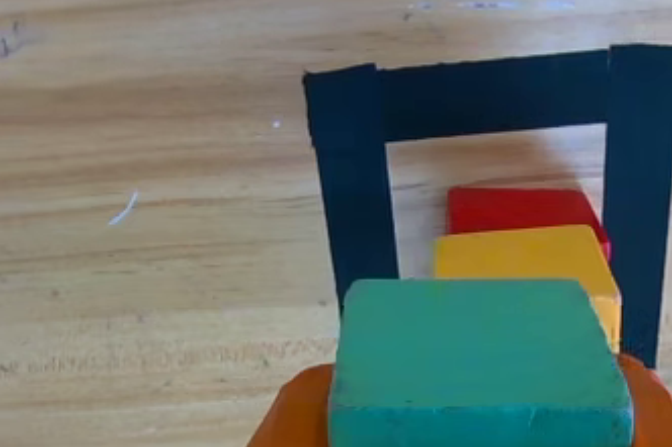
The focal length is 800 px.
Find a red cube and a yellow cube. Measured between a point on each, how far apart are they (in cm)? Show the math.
Red cube: pixel (478, 207), depth ≈ 22.1 cm
Yellow cube: pixel (549, 251), depth ≈ 18.3 cm
Difference in the image plane ≈ 2.1 cm
Depth difference = 22.1 - 18.3 = 3.8 cm
Distance = √(difference in the image plane² + depth difference²) = √(2.1² + 3.8²) = 4.3 cm
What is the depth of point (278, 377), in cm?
26.5
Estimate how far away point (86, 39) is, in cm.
21.1
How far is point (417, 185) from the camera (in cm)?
23.2
